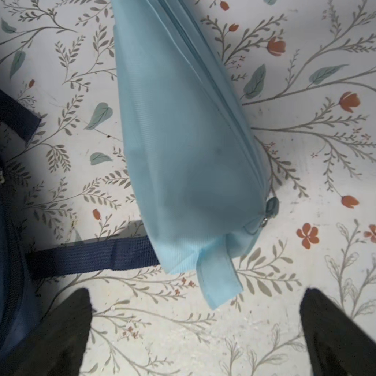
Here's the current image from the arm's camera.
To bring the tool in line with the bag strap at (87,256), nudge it left.
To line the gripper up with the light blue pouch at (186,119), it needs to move 5 mm left.
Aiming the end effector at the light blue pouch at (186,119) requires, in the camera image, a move up.
